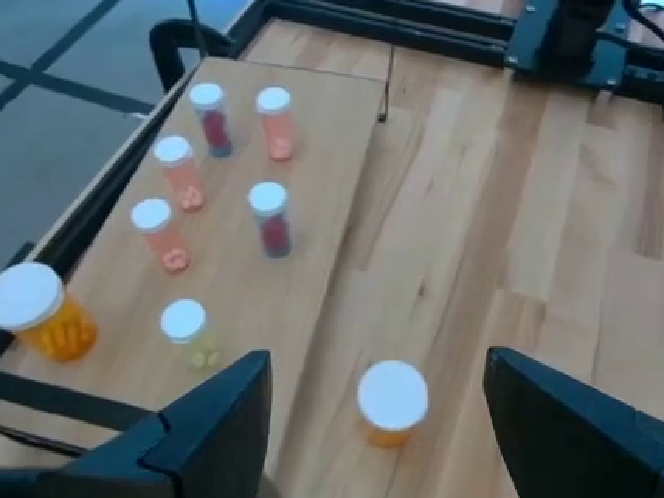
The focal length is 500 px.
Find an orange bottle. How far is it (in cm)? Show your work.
Position in the image: (273, 101)
Edges: (271, 87), (281, 161)
Span in pixels = sqrt((281 - 271)^2 + (161 - 87)^2) = 75 px
True span ≈ 6.4 cm
Distance from the camera = focal length * true span / span in pixels = 500 * 6.4 / 75 = 42.7 cm
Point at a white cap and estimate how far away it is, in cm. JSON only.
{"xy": [25, 292], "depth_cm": 30.7}
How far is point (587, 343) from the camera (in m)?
0.404
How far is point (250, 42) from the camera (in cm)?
61.5
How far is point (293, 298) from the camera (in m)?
0.381
